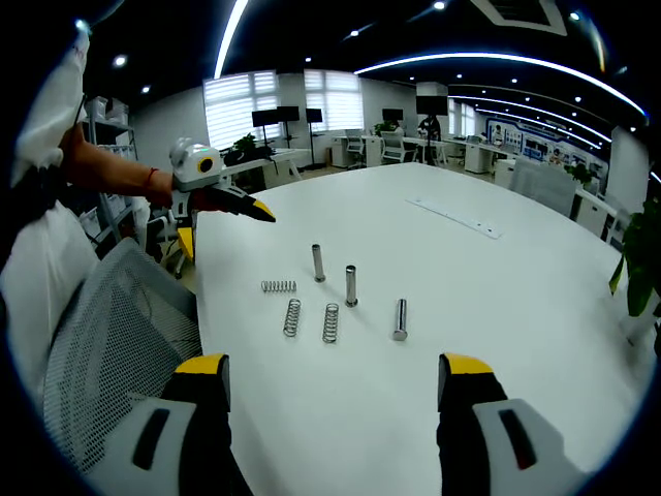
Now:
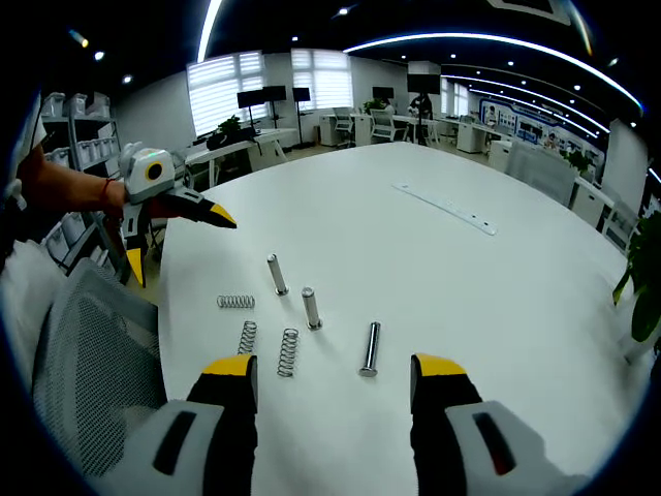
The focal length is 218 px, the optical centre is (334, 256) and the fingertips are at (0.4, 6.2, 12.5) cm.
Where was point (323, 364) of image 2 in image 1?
[361, 332]
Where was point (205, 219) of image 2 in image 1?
[246, 213]
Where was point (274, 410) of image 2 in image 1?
[319, 370]
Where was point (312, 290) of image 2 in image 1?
[354, 269]
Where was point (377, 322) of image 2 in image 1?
[403, 298]
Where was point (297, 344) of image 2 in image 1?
[338, 317]
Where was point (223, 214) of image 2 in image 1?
[264, 209]
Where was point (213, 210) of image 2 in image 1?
[255, 204]
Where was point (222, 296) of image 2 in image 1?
[266, 281]
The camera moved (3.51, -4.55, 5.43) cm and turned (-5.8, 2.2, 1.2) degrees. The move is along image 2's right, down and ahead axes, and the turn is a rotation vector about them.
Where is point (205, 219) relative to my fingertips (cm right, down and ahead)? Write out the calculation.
In image 1: (246, 213)
Lens distortion: too large to triangulate
Depth by eye ~ 26.8 cm
Right of the camera ~ -18.4 cm
Down from the camera ~ -5.2 cm
From the fingertips = (right, down, depth) - fingertips = (-18.4, -5.2, 26.8) - (0.4, 6.2, 12.5) = (-18.8, -11.4, 14.3) cm
Between the fingers? no
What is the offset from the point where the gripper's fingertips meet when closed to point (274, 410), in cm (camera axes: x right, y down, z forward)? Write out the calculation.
In image 1: (319, 370)
Lens distortion: too large to triangulate
Depth by eye ~ 16.2 cm
Right of the camera ~ -5.7 cm
Down from the camera ~ 14.6 cm
From the fingertips = (right, down, depth) - fingertips = (-5.7, 14.6, 16.2) - (0.4, 6.2, 12.5) = (-6.1, 8.4, 3.7) cm
Between the fingers? no
